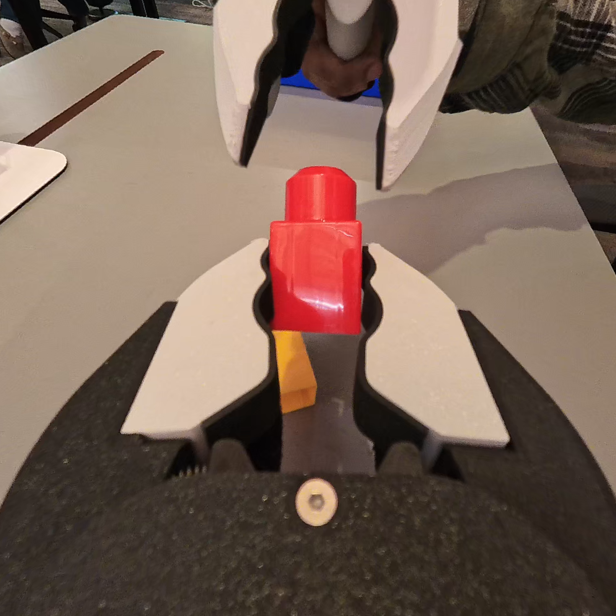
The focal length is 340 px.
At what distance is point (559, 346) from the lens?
0.240 metres

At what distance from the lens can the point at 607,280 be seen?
275 mm

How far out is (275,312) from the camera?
0.116 m

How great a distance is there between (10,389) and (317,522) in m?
0.239

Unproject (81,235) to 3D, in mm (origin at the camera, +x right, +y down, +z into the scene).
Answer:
(-189, -64, 283)

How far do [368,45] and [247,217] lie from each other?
0.178 meters

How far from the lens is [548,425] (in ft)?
0.217

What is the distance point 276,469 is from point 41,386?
0.149 metres

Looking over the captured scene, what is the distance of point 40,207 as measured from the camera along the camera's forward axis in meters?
0.299

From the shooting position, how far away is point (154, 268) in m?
0.267

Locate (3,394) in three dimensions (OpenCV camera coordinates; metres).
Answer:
(-0.177, 0.048, 0.211)

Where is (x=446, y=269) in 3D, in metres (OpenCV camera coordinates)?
(0.116, -0.035, 0.277)

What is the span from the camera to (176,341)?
83 mm

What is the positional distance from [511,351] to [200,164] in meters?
0.333

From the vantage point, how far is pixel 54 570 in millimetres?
48

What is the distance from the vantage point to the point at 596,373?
9.05 inches

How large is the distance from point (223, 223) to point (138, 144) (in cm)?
16.7
